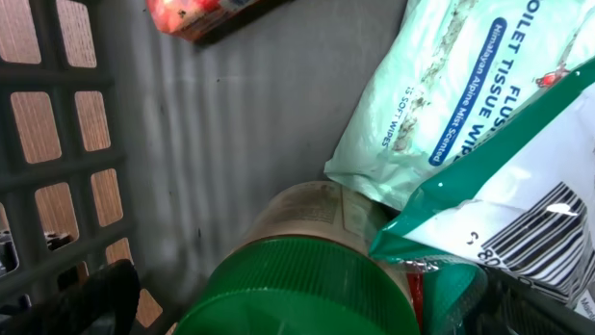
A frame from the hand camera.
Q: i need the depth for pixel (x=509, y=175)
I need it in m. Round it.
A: Approximately 0.08 m.
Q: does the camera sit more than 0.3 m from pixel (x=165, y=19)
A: no
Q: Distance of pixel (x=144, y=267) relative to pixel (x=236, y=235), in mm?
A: The distance is about 57 mm.
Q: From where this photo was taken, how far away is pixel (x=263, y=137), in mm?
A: Roughly 148 mm from the viewpoint.
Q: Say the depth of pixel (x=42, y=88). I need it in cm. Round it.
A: Roughly 12 cm.
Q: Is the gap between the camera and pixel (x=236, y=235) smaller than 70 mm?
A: no
